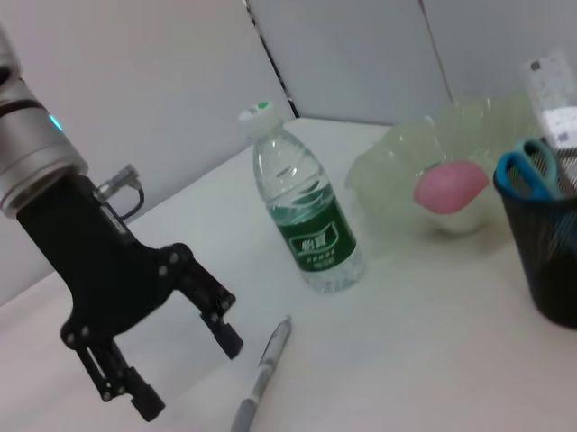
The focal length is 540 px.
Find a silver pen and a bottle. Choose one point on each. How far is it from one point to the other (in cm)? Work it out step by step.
Silver pen: pixel (263, 371), depth ~ 43.4 cm
Bottle: pixel (307, 219), depth ~ 45.3 cm
Gap in the image plane ~ 12.6 cm
Depth gap = 45.3 - 43.4 = 1.9 cm
Distance = sqrt(gap in the image plane**2 + depth gap**2) = sqrt(12.6**2 + 1.9**2) = 12.7 cm
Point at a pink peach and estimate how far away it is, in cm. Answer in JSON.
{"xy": [450, 187], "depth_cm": 46.3}
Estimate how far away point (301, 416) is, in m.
0.39
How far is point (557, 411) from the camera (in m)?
0.31
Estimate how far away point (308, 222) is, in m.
0.45
